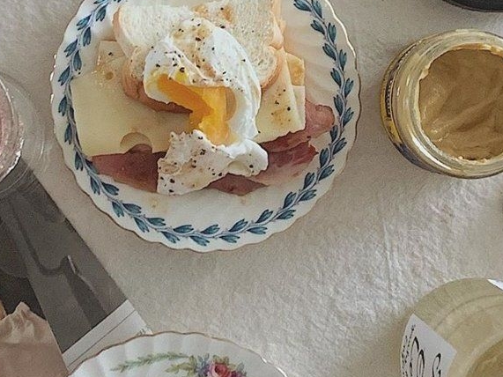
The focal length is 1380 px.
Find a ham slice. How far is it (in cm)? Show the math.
Pixel: (231, 184)
Endpoints: (97, 170), (306, 168)
Span in pixels = sqrt((306 - 97)**2 + (170 - 168)**2) = 209 px
Real span ~ 11.0 cm
Depth = focal length * real span / span in pixels = 1380 * 11.0 / 209 = 72.6 cm
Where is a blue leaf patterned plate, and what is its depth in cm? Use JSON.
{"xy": [300, 40], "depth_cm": 73.6}
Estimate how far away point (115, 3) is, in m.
0.74
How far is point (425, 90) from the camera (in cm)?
73.1
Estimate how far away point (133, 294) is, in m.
0.75
